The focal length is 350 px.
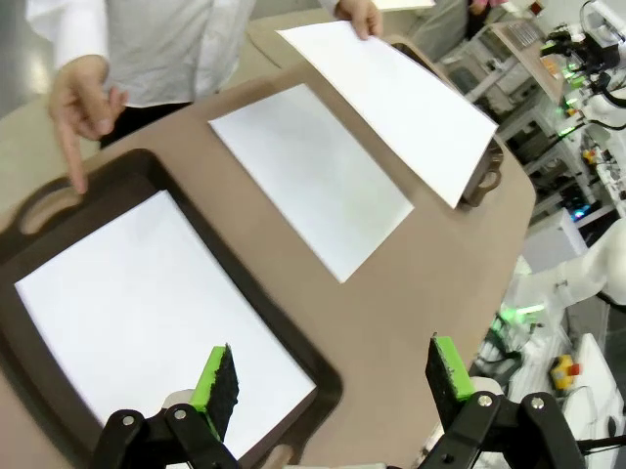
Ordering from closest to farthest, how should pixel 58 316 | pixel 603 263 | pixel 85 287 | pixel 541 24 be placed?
pixel 58 316
pixel 85 287
pixel 603 263
pixel 541 24

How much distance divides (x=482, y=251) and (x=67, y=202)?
69.0cm

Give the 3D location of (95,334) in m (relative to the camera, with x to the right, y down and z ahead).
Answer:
(-0.223, 0.101, 0.309)

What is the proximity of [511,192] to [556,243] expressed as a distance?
162.0 cm

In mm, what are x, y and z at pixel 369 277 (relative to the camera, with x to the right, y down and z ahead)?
(82, 58, 494)

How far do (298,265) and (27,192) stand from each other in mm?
1233

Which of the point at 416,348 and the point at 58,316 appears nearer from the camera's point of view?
the point at 58,316

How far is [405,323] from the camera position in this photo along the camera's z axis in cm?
49.3

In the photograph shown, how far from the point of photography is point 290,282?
439mm

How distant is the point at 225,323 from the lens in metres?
0.379

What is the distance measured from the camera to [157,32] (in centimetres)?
45.3

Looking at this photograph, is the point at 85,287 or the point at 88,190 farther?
the point at 88,190

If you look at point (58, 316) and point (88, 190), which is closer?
point (58, 316)

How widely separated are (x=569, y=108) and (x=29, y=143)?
342.6 centimetres

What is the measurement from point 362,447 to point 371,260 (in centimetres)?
26.3

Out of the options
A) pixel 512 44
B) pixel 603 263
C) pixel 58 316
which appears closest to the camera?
pixel 58 316

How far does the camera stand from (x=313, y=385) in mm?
395

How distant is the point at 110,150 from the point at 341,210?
335 millimetres

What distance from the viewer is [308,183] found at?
0.512 m

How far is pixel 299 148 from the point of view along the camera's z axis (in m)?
0.530

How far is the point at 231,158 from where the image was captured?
1.545 feet

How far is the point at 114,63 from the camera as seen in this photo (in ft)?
1.561

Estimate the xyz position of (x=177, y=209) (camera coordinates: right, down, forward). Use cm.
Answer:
(-16.0, -3.3, 40.3)
